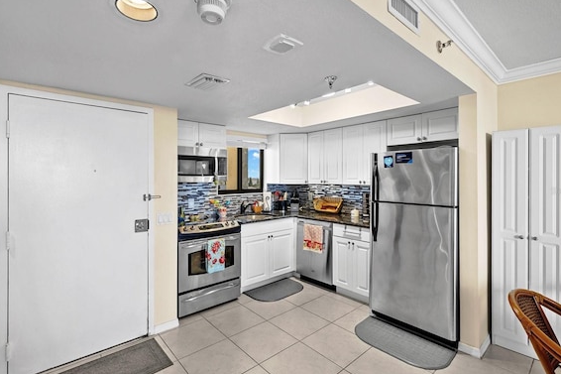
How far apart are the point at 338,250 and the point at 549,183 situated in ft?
6.97

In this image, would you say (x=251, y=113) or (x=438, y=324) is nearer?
(x=438, y=324)

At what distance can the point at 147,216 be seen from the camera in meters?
2.68

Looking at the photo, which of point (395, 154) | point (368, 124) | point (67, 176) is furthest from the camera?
point (368, 124)

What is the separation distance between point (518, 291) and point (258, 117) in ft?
9.41

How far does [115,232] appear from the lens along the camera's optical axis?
8.14ft

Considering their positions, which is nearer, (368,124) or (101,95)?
(101,95)

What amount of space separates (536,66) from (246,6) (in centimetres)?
281

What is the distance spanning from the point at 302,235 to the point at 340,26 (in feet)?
10.1

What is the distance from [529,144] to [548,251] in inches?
35.4

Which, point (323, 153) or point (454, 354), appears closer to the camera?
point (454, 354)

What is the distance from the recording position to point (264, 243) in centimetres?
386

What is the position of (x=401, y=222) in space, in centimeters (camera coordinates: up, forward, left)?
(-36, 282, -120)

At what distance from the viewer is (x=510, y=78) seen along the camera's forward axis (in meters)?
2.78

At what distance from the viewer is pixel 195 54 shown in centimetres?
167

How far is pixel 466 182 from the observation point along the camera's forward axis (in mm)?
2509

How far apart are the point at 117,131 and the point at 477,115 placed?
124 inches

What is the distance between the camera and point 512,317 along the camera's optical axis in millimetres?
2518

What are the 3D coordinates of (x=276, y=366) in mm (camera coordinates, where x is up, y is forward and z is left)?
(-1458, 2255, 41)

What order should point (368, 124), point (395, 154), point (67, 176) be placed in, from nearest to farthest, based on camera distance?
point (67, 176), point (395, 154), point (368, 124)

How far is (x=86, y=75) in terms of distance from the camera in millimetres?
1971

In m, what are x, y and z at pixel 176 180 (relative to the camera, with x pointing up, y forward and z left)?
(0.07, 2.92, 1.10)

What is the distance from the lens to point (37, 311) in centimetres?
211
